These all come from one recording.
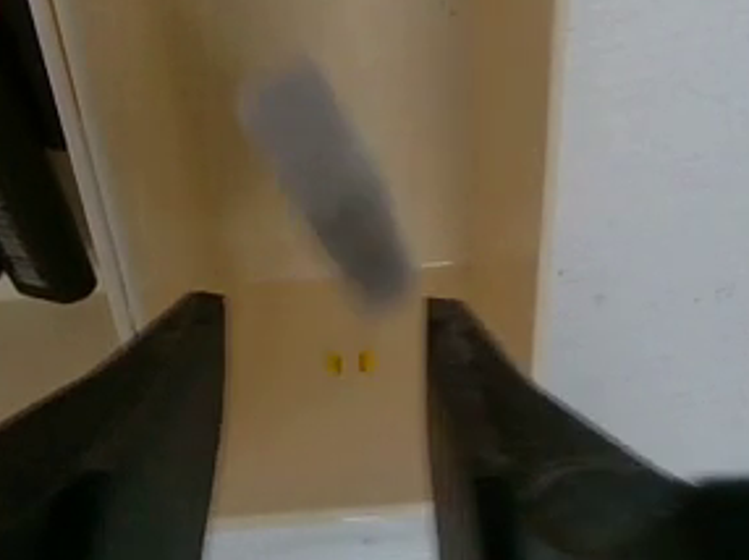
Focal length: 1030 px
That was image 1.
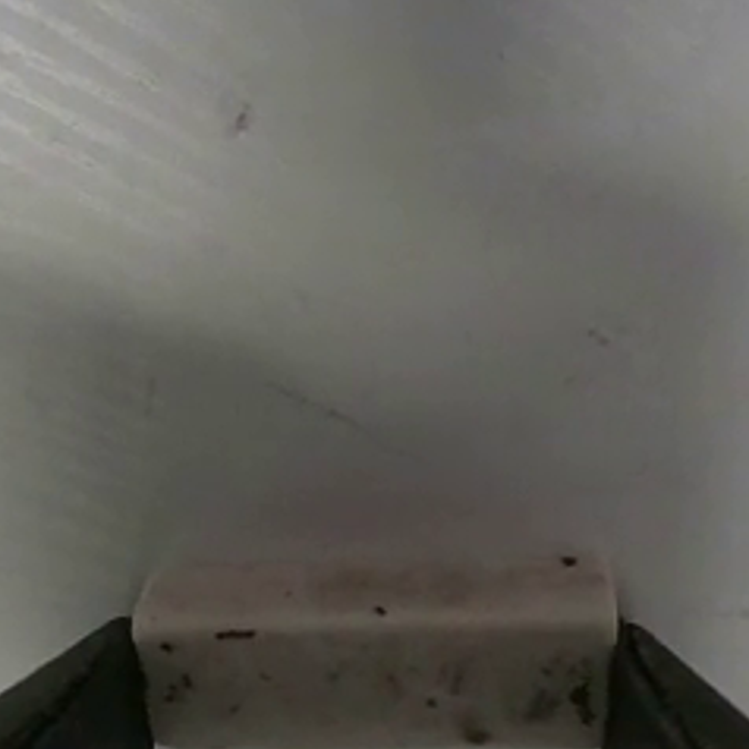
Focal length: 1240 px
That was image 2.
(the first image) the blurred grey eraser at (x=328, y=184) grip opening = 2.4 cm
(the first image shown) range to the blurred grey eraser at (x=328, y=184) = 24.9 cm
